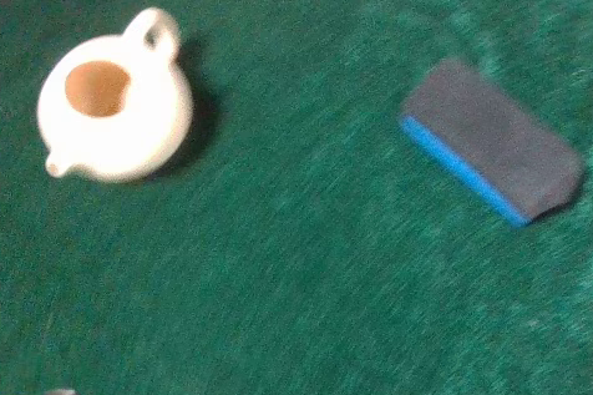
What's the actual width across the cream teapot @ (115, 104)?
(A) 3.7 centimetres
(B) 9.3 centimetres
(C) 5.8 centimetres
B
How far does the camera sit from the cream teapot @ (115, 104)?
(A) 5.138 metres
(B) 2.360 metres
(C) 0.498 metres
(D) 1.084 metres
C
